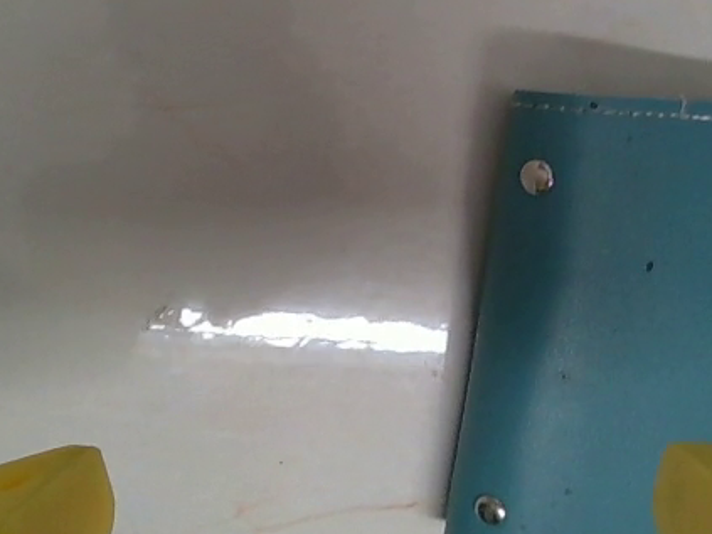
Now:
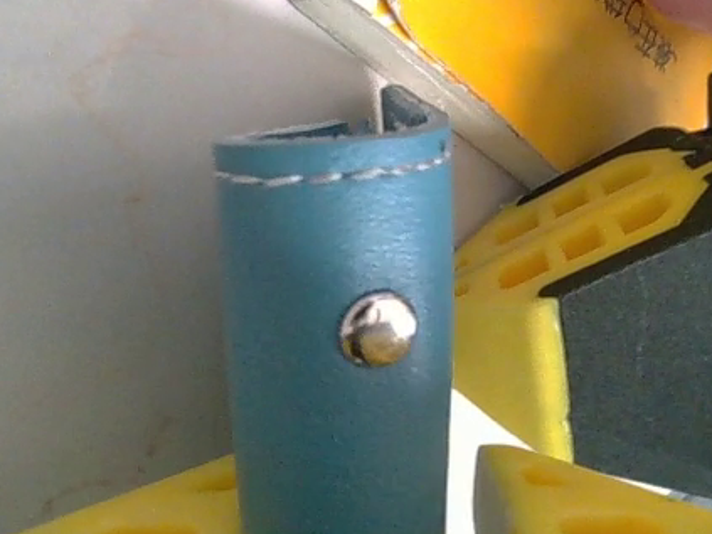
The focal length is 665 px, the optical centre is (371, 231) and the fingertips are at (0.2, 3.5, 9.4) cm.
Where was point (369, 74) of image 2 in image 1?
out of view
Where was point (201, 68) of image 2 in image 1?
[666, 54]
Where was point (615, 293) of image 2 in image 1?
out of view
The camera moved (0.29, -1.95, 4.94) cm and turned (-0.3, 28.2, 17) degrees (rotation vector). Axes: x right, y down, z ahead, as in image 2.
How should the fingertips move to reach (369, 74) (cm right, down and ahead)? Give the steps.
Same point in image 1: out of view, so can't triangulate
Depth by eye ≈ 12.4 cm
Right of the camera = (x - centre x) × depth / focal length = (369 - 371) × 12.4 / 665 = 0.0 cm
Down from the camera = (y - centre y) × depth / focal length = (74 - 231) × 12.4 / 665 = -2.9 cm
From the fingertips = (right, down, depth) - fingertips = (0.0, -2.9, 12.4) - (0.2, 3.5, 9.4) = (-0.2, -6.4, 3.0) cm
Between the fingers? no
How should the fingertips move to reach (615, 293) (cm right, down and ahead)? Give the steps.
Same point in image 1: out of view, so can't triangulate
Depth by eye ≈ 10.8 cm
Right of the camera = (x - centre x) × depth / focal length = (615 - 371) × 10.8 / 665 = 4.0 cm
Down from the camera = (y - centre y) × depth / focal length = (293 - 231) × 10.8 / 665 = 1.0 cm
From the fingertips = (right, down, depth) - fingertips = (4.0, 1.0, 10.8) - (0.2, 3.5, 9.4) = (3.8, -2.5, 1.4) cm
Between the fingers? no
